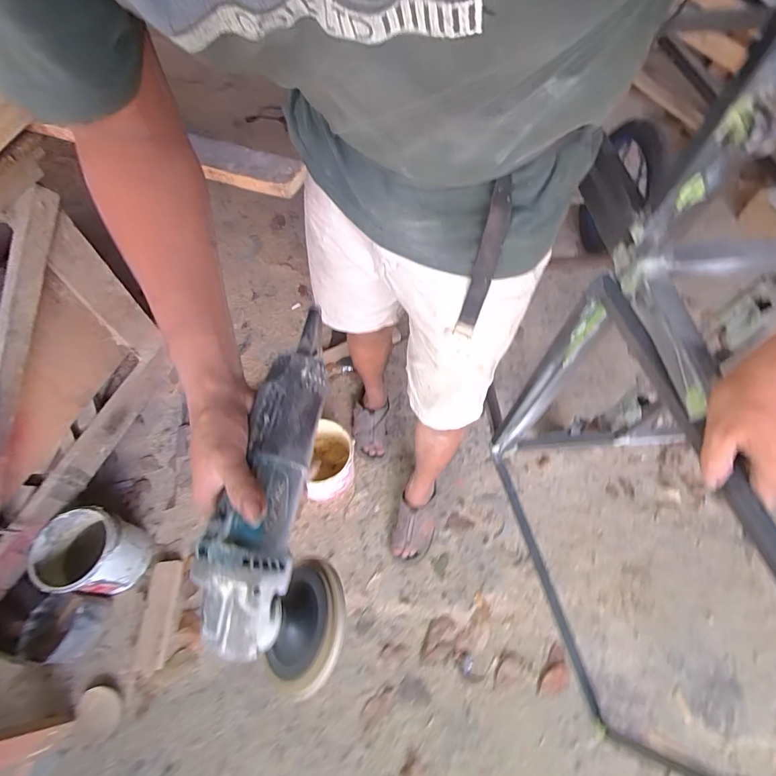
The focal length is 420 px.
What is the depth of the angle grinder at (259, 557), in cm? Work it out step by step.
Edges: (278, 355), (304, 698)
True size ≈ 31.1 cm
Apparent size = √((304 − 278)² + (698 − 355)²) = 344 px
Depth = focal length × true size / apparent size = 420 × 31.1 / 344 = 38.0 cm
